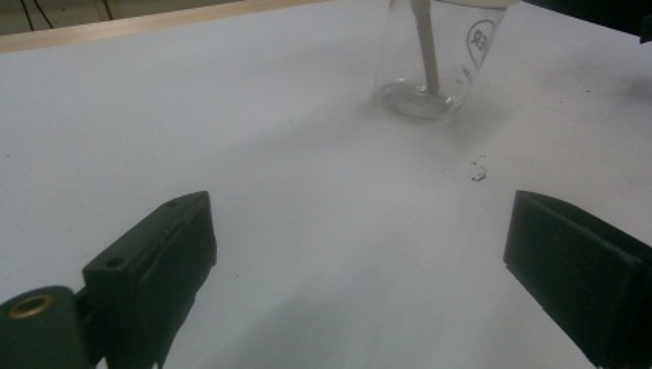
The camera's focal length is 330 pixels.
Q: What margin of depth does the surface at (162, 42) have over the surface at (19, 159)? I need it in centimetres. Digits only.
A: 11.4
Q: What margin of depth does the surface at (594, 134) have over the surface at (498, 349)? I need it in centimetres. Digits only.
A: 12.5
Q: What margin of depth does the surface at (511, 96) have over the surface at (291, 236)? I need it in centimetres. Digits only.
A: 12.6
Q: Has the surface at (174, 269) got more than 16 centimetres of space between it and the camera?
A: No
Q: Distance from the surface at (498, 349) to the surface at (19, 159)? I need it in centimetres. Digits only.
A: 26.2
